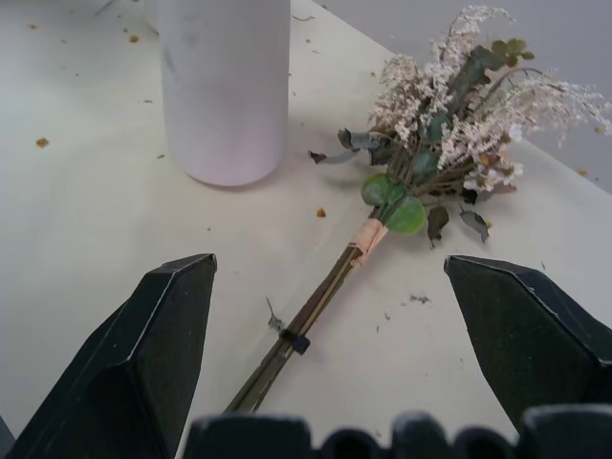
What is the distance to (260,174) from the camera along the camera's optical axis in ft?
0.864

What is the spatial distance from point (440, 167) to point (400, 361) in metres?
0.122

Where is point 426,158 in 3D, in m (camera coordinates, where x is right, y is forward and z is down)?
(0.082, 0.246, -0.046)

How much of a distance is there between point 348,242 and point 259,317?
0.083m

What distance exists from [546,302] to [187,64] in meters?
0.190

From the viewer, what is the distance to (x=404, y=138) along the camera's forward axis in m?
0.253

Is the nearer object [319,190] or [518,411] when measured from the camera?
[518,411]

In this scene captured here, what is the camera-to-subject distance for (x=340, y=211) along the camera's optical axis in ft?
0.898

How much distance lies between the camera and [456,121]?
24.3 cm

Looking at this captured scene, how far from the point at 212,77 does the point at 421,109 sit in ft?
0.462

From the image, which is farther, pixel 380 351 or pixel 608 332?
pixel 380 351

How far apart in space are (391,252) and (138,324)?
0.215 m

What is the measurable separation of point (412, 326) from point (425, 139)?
0.395 ft

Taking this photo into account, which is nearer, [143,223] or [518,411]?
[518,411]

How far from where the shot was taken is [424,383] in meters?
0.210

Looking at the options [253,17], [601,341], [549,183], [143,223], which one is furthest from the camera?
[549,183]

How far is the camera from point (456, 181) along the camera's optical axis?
26.1cm

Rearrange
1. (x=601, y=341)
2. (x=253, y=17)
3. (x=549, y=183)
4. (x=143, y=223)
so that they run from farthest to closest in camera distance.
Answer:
(x=549, y=183)
(x=143, y=223)
(x=253, y=17)
(x=601, y=341)

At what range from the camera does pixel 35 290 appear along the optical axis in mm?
198

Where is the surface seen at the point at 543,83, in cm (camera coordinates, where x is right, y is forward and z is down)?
(17.7, 27.2, -10.6)

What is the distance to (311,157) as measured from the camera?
0.299m

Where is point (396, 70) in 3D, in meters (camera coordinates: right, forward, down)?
(0.070, 0.275, -0.117)

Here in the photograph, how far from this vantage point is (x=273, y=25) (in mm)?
190
